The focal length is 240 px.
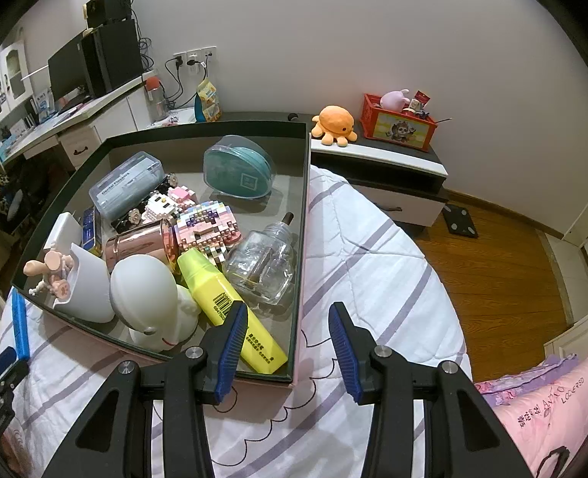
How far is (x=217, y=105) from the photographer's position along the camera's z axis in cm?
100.2

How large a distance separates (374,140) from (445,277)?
0.74 m

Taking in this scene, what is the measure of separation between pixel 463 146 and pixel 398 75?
59.5 cm

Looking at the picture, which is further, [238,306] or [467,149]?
[467,149]

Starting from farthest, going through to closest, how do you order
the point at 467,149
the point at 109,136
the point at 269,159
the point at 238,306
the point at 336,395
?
the point at 467,149, the point at 109,136, the point at 269,159, the point at 336,395, the point at 238,306

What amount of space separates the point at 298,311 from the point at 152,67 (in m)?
1.44

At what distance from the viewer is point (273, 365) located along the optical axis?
0.13 meters

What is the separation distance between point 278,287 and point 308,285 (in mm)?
25

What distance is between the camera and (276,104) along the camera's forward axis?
3.513 ft

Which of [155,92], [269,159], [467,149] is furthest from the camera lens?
[467,149]

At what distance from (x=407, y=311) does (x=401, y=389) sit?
0.12 m

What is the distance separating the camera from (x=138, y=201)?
21.2 centimetres

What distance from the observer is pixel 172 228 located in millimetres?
159

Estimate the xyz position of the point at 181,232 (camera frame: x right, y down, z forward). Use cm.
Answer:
(-8.9, -0.5, 17.1)

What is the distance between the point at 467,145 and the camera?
105.0cm

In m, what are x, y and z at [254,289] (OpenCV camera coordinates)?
(-0.027, 0.034, 0.159)

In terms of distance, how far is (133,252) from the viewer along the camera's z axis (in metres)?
0.14

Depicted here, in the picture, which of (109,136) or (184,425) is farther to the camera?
(109,136)

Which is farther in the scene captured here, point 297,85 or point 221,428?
point 297,85

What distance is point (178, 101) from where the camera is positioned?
103.2cm

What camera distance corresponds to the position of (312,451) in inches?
4.01

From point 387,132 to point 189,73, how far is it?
3.333 feet

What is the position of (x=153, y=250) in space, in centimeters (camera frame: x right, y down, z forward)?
(-9.7, 0.7, 14.3)
